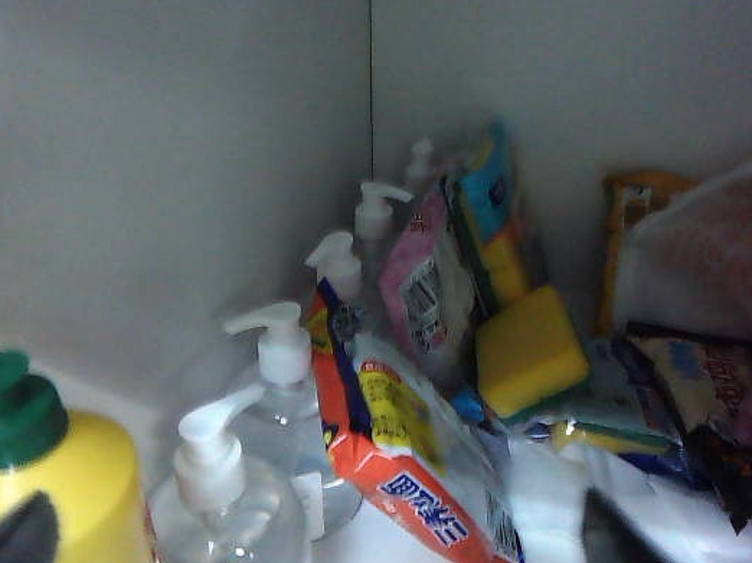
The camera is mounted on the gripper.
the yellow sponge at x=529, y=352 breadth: 2.8 in
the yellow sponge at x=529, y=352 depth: 17.5 in
